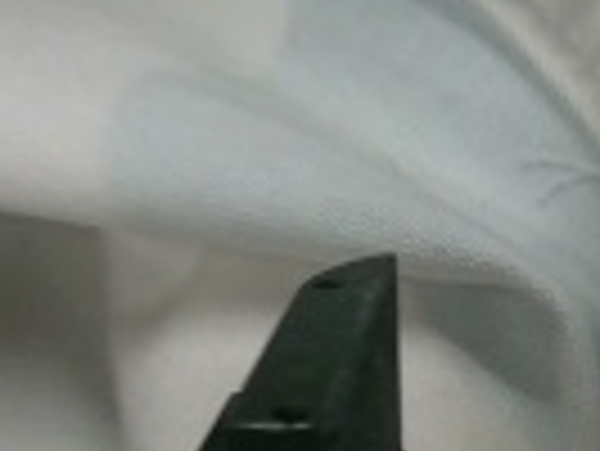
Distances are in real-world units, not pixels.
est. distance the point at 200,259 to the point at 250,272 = 9 millimeters
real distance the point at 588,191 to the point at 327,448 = 138 millimeters
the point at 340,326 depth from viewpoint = 90 millimeters
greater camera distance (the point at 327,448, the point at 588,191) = The point at 588,191
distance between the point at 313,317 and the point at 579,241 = 112 millimeters
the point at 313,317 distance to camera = 92 millimeters
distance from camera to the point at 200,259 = 186 millimeters
